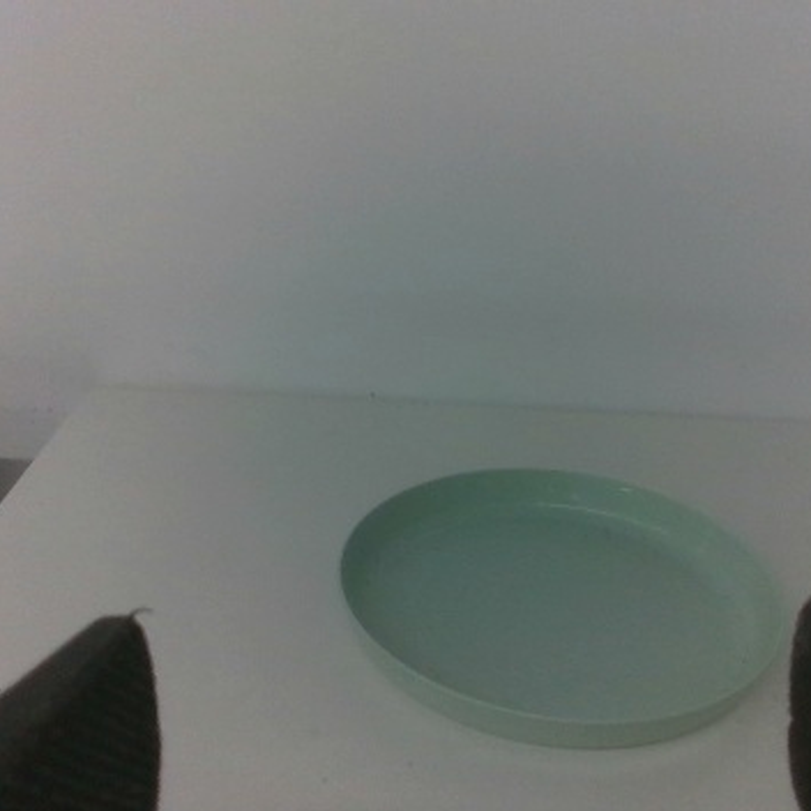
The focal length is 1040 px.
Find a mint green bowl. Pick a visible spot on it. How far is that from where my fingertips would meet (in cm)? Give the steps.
Where the fingertips would meet: pixel (473, 686), depth ≈ 11.9 cm
Mint green bowl: pixel (561, 604), depth ≈ 46.6 cm
Ahead = object depth - fingertip depth = 46.6 - 11.9 = 34.7 cm
Right of the fingertips ≈ 5.0 cm
Down from the fingertips ≈ 5.4 cm
Straight-line distance = √(ahead² + right² + down²) = √(34.7² + 5.0² + 5.4²) = 35.5 cm
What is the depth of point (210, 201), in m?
0.606
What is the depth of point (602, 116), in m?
0.583
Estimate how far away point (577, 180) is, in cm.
59.8
